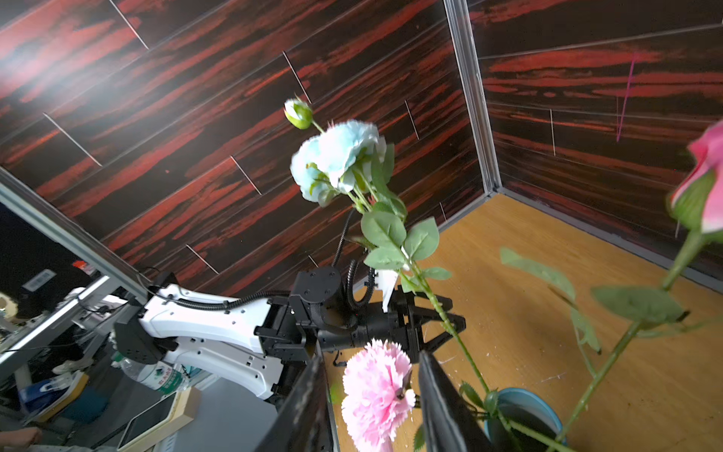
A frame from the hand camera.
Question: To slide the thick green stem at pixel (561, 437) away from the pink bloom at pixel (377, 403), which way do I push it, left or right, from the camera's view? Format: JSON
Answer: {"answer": "right"}

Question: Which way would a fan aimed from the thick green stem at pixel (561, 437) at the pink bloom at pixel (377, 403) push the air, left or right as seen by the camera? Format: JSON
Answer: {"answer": "left"}

